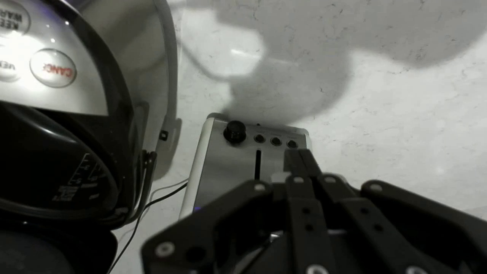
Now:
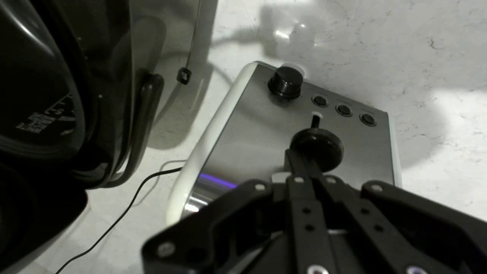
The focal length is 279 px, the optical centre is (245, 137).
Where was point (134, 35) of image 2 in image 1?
[139, 141]
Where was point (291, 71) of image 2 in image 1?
[237, 123]
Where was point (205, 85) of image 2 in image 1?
[178, 132]
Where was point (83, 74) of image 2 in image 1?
[114, 170]
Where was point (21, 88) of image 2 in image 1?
[44, 169]
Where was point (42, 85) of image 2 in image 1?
[58, 163]
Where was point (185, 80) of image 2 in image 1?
[165, 137]
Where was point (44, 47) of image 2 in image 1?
[52, 133]
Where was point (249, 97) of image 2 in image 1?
[213, 147]
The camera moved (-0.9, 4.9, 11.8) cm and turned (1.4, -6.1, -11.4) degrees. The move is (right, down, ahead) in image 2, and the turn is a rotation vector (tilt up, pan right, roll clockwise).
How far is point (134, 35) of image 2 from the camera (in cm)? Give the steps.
In image 1: (139, 141)
Lens distortion: small
Corrected for the turn = (139, 141) rotated by (-1.4, 6.1, 11.4) degrees = (172, 130)
Disparity in y = 130 − 35 = 95 px
Pixels from centre = 130 − 137 = -7 px
Depth = (focal length × move down − pixels from centre × move ahead) / disparity = (279 × 4.9 − (-7) × 11.8) / 95 = (1367.1 − (-82.6)) / 95 = 1449.7 / 95 = 15.3 cm
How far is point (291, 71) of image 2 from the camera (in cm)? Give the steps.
In image 1: (237, 123)
Lens distortion: small
Corrected for the turn = (237, 123) rotated by (-1.4, 6.1, 11.4) degrees = (269, 131)
Disparity in y = 131 − 71 = 60 px
Pixels from centre = 131 − 137 = -6 px
Depth = (focal length × move down − pixels from centre × move ahead) / disparity = (279 × 4.9 − (-6) × 11.8) / 60 = (1367.1 − (-70.8)) / 60 = 1437.9 / 60 = 24.0 cm
